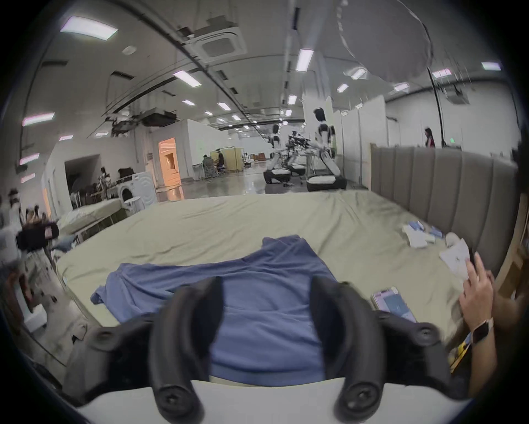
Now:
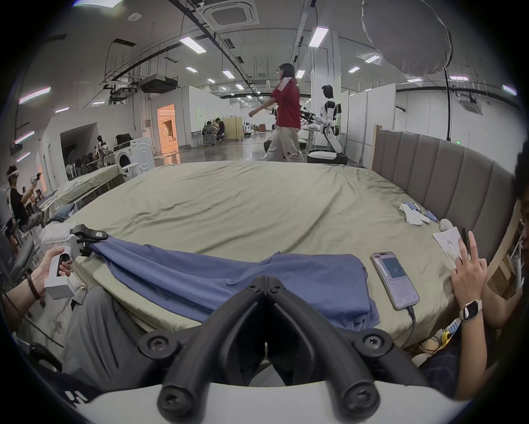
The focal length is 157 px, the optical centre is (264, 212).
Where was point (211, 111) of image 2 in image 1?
[211, 143]
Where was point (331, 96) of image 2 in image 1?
[323, 119]
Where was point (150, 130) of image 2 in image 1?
[152, 163]
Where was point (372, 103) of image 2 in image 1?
[364, 120]
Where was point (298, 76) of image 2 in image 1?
[291, 102]
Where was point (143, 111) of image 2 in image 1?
[145, 144]
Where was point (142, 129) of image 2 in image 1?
[144, 162]
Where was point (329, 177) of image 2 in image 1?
[328, 207]
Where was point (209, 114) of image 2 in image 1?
[209, 146]
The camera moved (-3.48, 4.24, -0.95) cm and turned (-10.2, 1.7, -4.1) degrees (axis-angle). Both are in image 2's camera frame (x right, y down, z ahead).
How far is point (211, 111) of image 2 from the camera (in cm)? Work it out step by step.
Same point in image 1: (211, 143)
Lens distortion: too large to triangulate
Depth ≈ 684.6 cm
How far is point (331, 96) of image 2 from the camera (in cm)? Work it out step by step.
Same point in image 1: (323, 119)
Lens distortion: too large to triangulate
Depth ≈ 200.7 cm
